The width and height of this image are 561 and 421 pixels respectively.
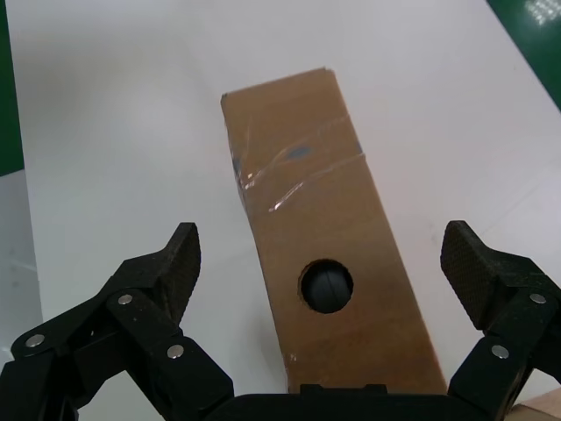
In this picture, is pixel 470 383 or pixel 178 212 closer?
pixel 470 383

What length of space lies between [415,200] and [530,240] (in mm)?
118

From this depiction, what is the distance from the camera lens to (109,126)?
1.472 ft

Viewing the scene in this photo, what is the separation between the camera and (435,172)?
0.399 m

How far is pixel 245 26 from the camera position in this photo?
47.3cm

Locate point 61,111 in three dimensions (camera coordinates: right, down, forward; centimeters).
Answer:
(-25.8, -11.7, 46.3)

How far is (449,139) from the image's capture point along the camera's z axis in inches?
16.06

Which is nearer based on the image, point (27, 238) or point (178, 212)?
point (178, 212)

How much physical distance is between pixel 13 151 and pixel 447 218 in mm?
1349

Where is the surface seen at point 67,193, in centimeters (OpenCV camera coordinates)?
(-23.3, -1.9, 42.8)

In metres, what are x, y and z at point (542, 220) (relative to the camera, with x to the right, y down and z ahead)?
(0.263, 0.010, 0.369)

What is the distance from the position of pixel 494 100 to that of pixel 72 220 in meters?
0.482

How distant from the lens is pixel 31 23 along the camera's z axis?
51.1cm

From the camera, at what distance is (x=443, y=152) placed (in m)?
0.404

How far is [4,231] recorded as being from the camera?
74.5 cm

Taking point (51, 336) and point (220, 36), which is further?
point (220, 36)

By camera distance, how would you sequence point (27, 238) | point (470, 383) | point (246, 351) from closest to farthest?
point (470, 383)
point (246, 351)
point (27, 238)

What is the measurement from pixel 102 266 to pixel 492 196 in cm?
40.6

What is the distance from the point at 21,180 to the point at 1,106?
740 millimetres

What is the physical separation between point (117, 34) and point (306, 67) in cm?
24.4

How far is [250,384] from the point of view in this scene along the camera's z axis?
355 mm

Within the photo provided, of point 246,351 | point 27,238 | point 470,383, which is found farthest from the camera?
point 27,238

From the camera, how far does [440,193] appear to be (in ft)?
1.283
